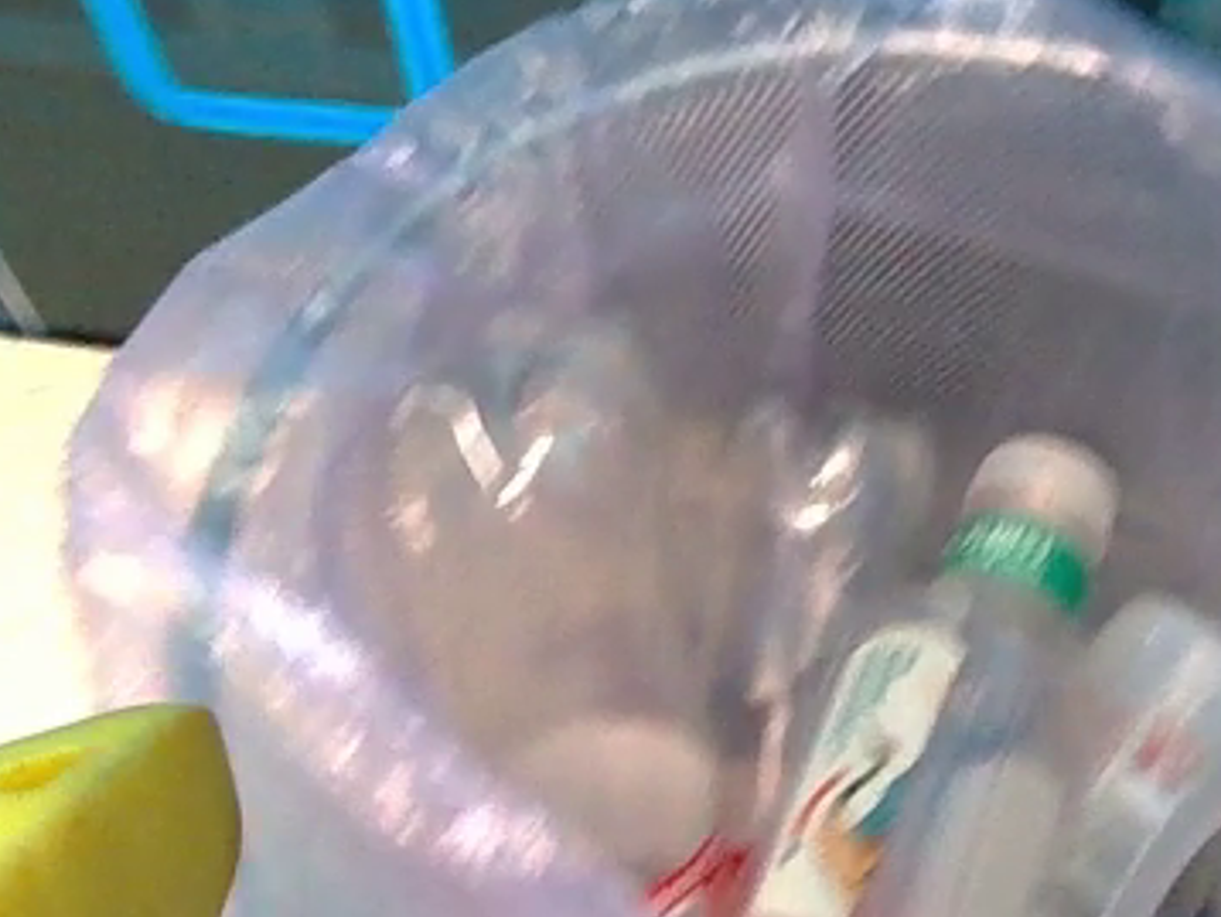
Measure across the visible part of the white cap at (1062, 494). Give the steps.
Physical size ≈ 3.7 cm
Edges: (988, 460), (1112, 517)
Size in pixels = √((1112 - 988)² + (517 - 460)²) = 136 px
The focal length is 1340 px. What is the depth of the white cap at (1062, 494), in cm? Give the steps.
Distance from the camera = focal length · physical size / size in pixels = 1340 · 3.7 / 136 = 36.5 cm
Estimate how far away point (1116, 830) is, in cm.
33.7
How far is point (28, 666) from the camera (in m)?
0.512
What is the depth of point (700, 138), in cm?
31.7
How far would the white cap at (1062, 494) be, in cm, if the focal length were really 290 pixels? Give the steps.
Distance from the camera = focal length · physical size / size in pixels = 290 · 3.7 / 136 = 7.9 cm
